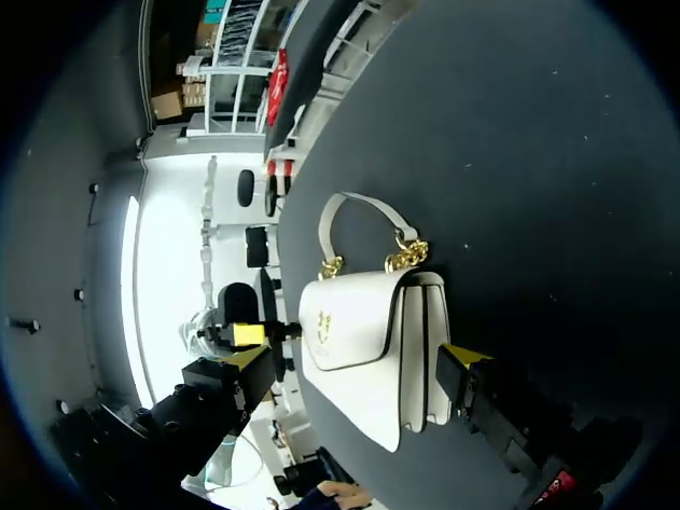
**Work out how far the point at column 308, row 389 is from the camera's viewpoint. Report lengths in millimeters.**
511 mm.

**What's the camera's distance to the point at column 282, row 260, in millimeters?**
649 mm.

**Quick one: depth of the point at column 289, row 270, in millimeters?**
582 mm.

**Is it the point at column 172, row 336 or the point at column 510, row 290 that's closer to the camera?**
The point at column 510, row 290.

